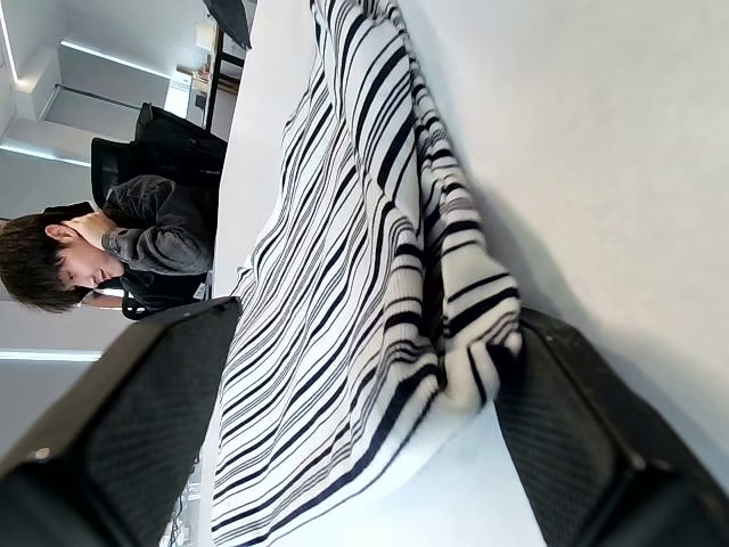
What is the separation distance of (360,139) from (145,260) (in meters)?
0.958

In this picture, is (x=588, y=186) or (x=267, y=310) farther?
(x=267, y=310)

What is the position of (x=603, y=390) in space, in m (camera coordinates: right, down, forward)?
(0.038, 0.016, 0.055)

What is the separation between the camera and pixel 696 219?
6.1 cm

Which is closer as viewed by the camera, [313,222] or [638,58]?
[638,58]

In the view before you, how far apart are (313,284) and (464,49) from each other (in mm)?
128

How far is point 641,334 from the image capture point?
6.7 cm

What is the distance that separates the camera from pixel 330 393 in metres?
0.157

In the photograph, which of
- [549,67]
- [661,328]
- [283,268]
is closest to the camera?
[661,328]

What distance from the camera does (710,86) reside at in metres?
0.060

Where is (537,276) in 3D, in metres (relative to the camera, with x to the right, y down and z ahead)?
(0.041, -0.004, 0.083)

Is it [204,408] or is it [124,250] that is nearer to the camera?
[204,408]

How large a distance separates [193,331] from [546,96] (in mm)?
103

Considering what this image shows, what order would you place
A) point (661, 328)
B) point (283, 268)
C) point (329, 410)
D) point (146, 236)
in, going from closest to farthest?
point (661, 328) < point (329, 410) < point (283, 268) < point (146, 236)

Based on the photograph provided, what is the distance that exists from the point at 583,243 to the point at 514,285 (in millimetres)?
18

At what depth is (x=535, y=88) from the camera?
9.0cm

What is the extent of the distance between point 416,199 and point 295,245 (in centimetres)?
14.3

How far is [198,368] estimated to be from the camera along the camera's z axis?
0.258 ft

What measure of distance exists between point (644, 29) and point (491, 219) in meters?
0.049

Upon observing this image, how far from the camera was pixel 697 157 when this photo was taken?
6.2 cm

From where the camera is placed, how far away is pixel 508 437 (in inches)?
2.87

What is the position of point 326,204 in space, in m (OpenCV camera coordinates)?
(-0.023, -0.048, 0.188)

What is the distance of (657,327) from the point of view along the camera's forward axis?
65mm
